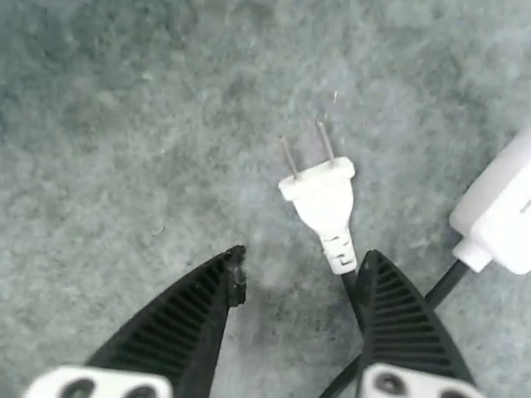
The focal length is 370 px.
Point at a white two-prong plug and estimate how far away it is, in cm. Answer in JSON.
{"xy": [319, 195], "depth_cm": 12.7}
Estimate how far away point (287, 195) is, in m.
0.127
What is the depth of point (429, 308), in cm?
10.0
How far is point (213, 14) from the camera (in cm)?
11.4
